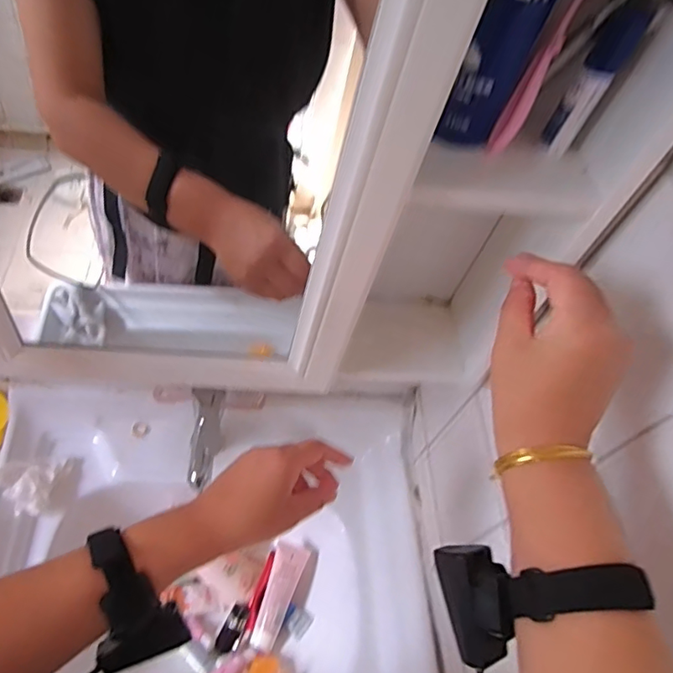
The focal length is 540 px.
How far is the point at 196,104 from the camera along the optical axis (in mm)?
764

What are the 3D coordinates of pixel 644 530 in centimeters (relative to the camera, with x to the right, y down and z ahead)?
(20.1, 13.5, 40.8)

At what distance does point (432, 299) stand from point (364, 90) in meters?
0.370

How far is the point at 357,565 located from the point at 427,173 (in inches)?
22.80

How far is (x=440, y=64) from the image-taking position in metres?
0.314

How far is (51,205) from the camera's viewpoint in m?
2.123

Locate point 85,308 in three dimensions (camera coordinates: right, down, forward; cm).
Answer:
(-44.7, -4.9, 88.8)

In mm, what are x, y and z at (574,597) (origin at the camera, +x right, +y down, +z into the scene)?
(121, 141, 308)

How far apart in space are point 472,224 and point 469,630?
0.386 meters

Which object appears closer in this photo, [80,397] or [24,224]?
[80,397]

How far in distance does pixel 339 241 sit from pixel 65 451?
606 millimetres

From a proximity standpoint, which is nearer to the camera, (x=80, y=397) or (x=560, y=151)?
(x=560, y=151)

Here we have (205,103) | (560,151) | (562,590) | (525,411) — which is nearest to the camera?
(562,590)

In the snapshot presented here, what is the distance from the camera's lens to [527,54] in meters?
0.412

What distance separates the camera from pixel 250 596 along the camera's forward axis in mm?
767

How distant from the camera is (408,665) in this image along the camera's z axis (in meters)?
0.691

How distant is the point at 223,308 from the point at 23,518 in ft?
1.716

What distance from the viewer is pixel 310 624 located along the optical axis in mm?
770

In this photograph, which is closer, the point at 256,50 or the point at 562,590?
the point at 562,590

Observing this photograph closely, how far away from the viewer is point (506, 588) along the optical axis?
0.333m

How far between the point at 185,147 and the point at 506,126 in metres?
0.495

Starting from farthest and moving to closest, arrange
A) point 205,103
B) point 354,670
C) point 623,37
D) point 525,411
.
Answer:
point 205,103 > point 354,670 > point 623,37 > point 525,411

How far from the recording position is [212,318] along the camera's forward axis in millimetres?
1030
